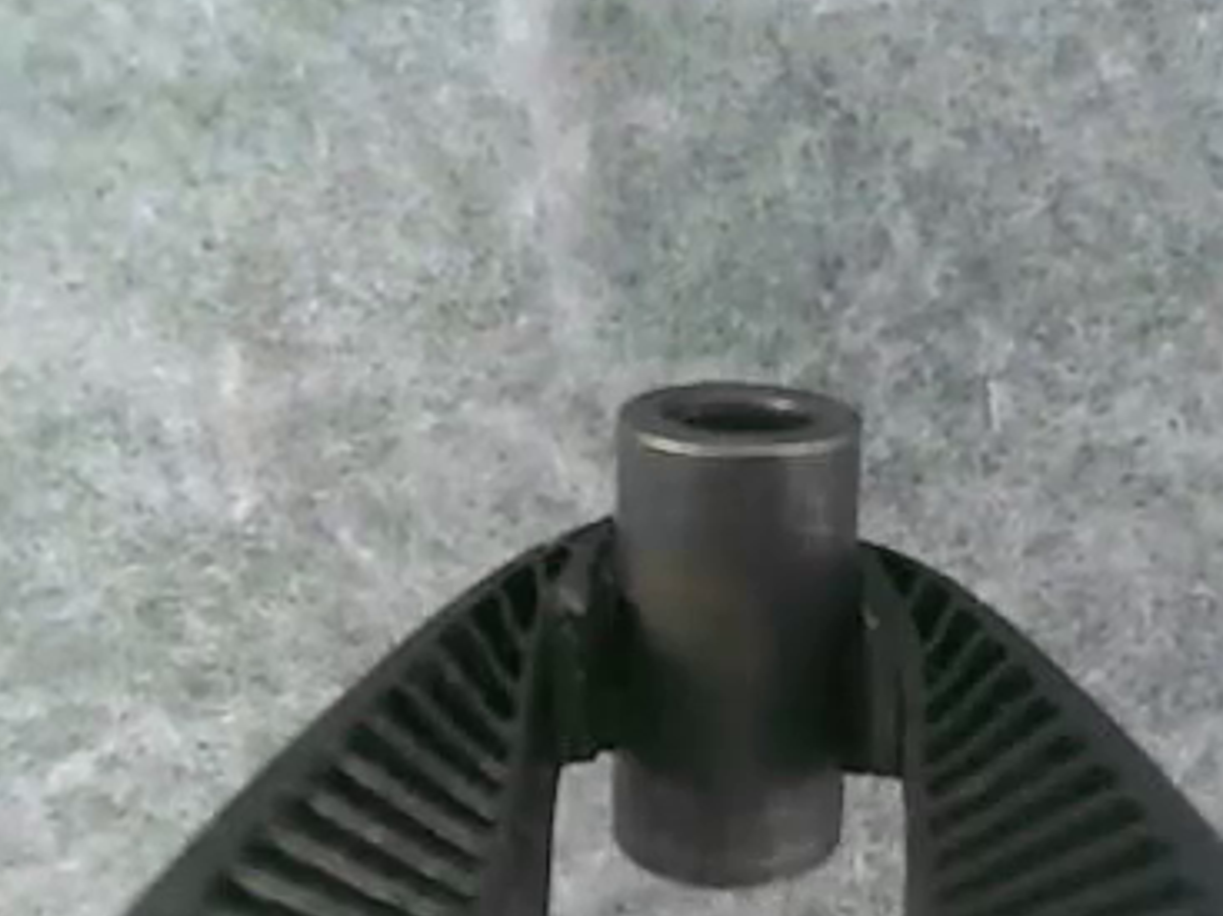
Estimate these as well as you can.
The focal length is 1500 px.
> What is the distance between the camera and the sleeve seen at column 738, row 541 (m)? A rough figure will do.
0.12 meters.
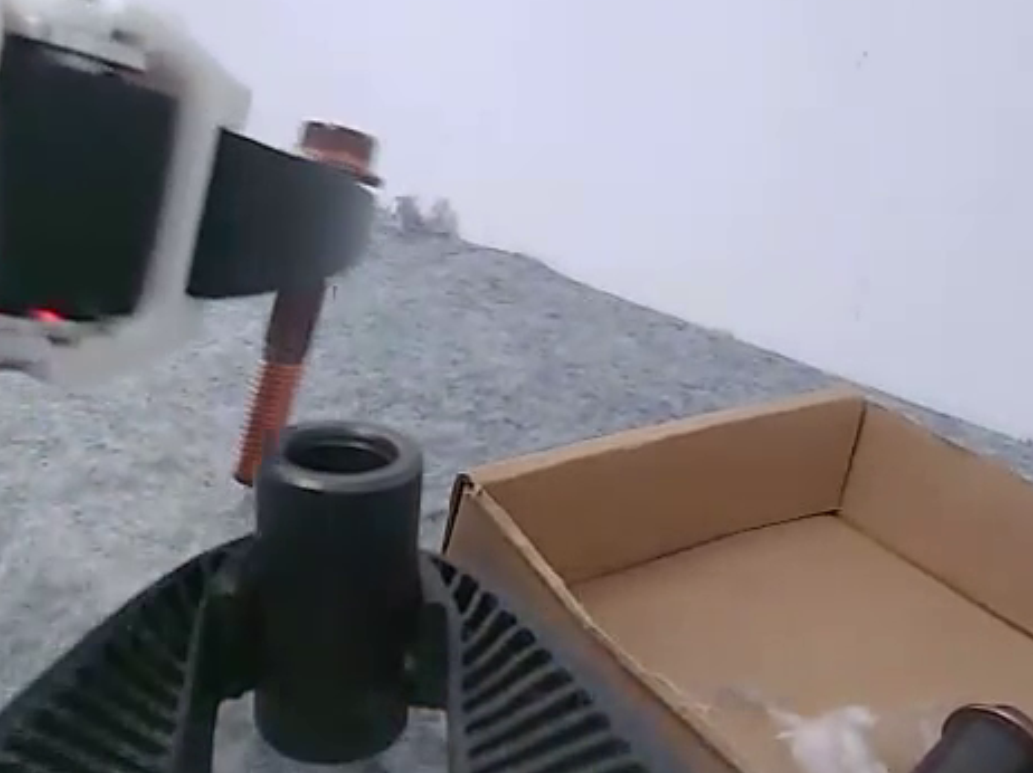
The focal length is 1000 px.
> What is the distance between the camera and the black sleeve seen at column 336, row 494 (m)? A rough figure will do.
0.11 meters.
